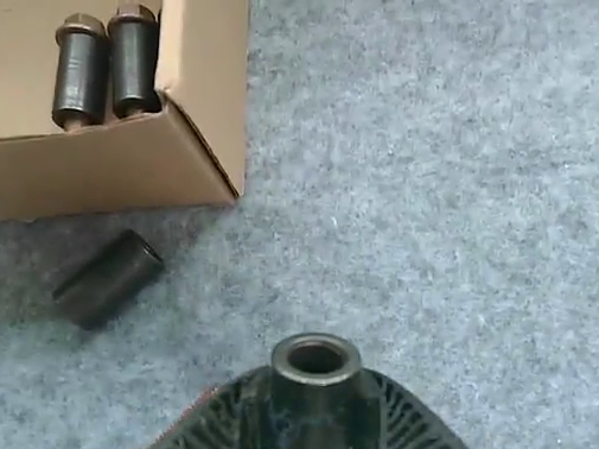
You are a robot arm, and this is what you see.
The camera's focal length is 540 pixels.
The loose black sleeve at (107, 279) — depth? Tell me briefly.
The camera sees the loose black sleeve at (107, 279) at a depth of 18.0 centimetres.
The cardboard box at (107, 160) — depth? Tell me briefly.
The camera sees the cardboard box at (107, 160) at a depth of 15.6 centimetres.
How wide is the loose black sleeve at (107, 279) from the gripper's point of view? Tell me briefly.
To fit around the loose black sleeve at (107, 279), the fingers should spread 1.9 centimetres.
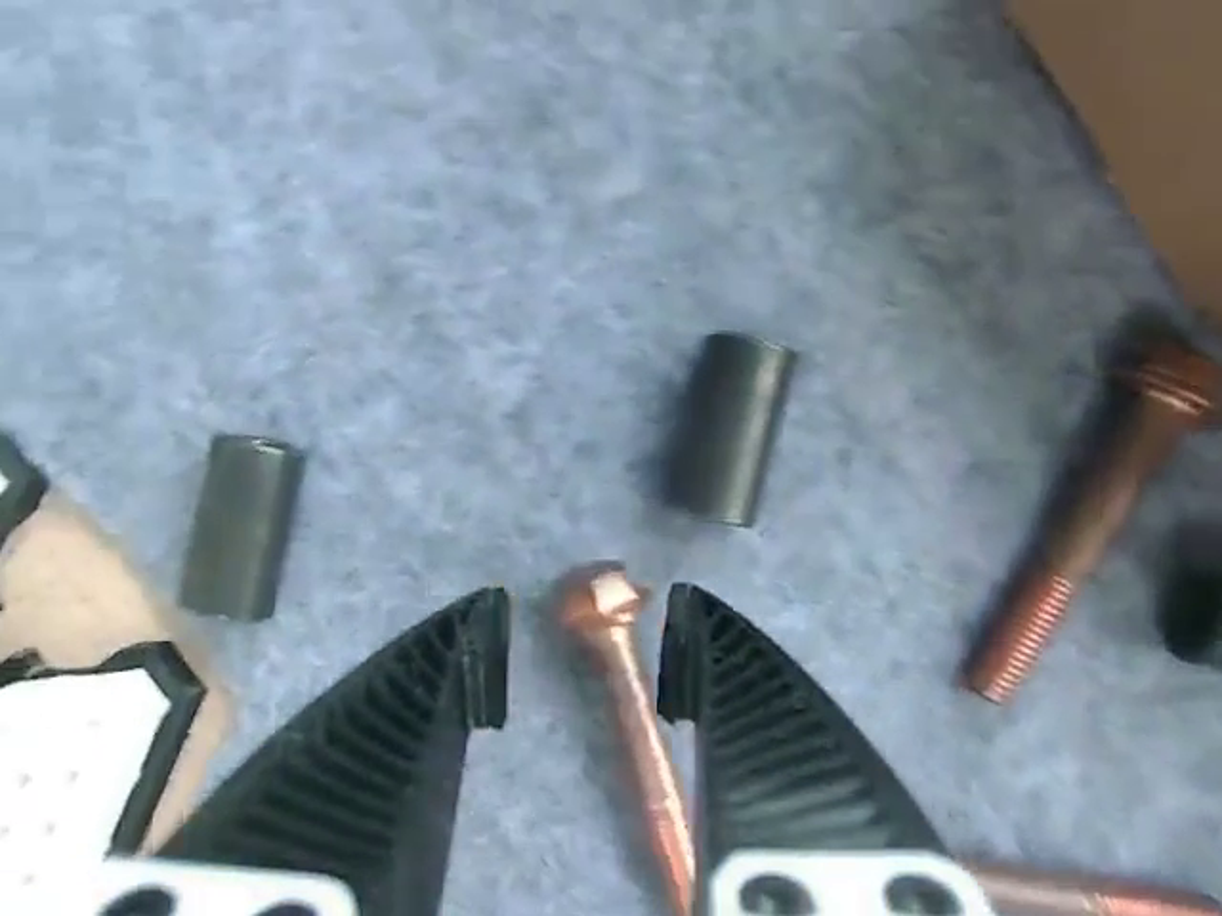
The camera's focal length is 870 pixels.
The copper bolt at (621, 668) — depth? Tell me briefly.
The camera sees the copper bolt at (621, 668) at a depth of 17.2 centimetres.
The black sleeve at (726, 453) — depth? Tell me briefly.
The camera sees the black sleeve at (726, 453) at a depth of 16.6 centimetres.
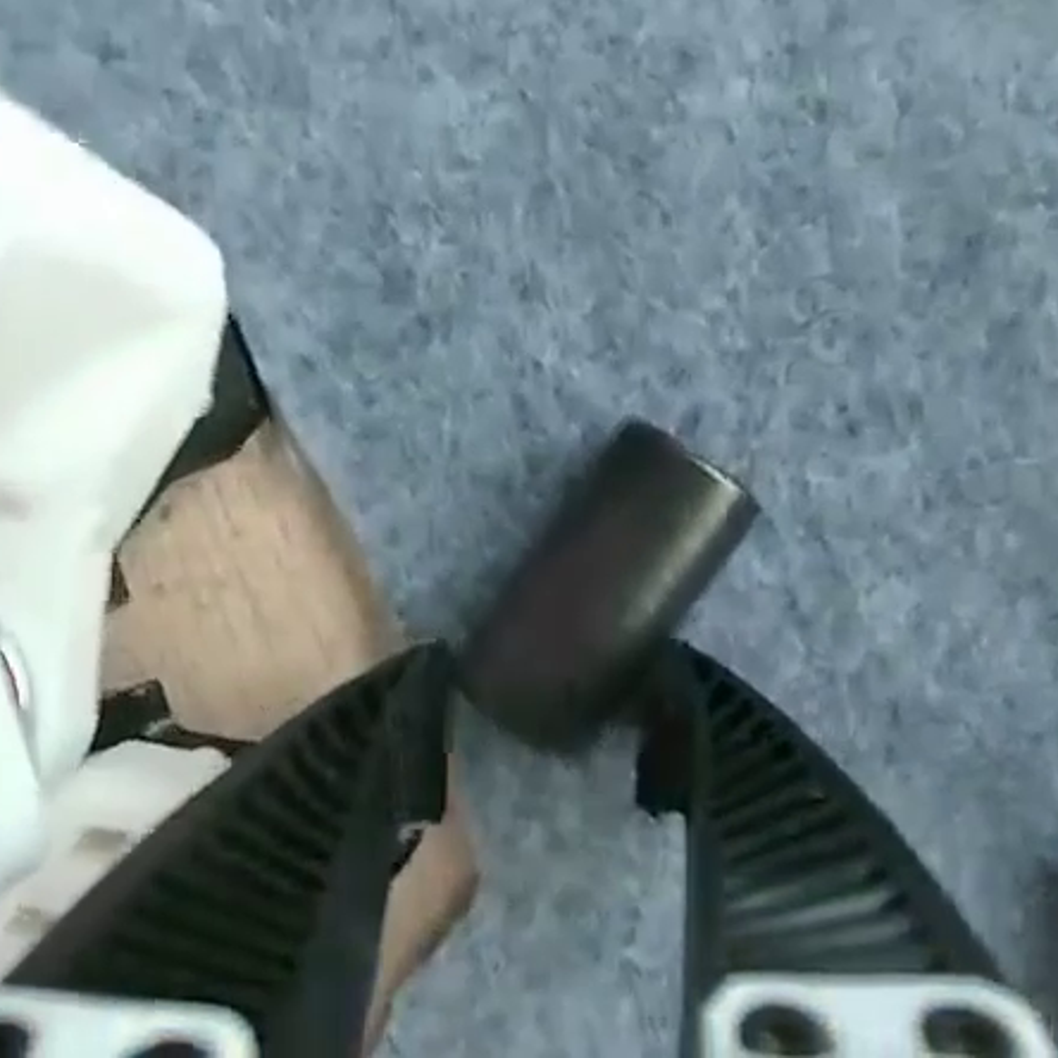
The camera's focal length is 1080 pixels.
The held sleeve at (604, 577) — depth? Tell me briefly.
The camera sees the held sleeve at (604, 577) at a depth of 12.3 centimetres.
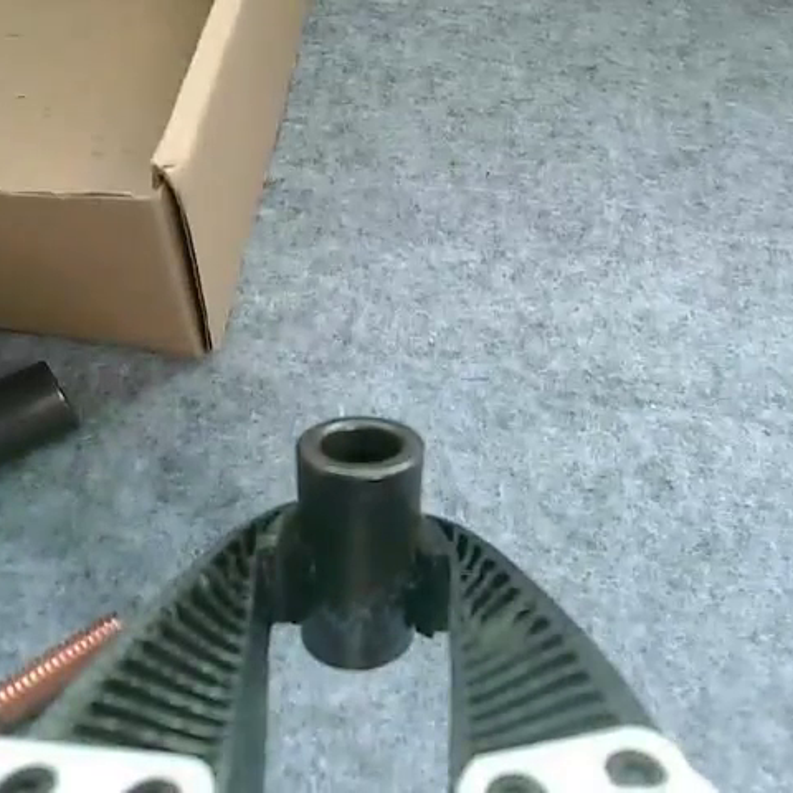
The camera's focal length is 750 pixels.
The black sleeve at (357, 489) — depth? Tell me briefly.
The camera sees the black sleeve at (357, 489) at a depth of 10.3 centimetres.
